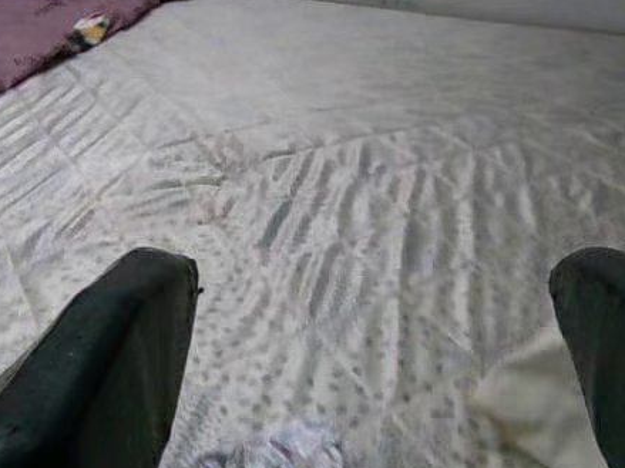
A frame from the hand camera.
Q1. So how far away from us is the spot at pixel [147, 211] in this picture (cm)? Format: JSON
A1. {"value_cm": 63.5}

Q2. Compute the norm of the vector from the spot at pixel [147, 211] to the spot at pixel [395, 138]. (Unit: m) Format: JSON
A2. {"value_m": 0.354}

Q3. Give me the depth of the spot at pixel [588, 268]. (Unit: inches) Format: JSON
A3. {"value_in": 3.6}

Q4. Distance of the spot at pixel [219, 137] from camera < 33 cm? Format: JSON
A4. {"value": false}

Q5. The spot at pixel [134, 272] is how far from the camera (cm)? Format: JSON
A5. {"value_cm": 8.4}

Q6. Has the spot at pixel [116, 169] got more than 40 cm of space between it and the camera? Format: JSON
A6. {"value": true}

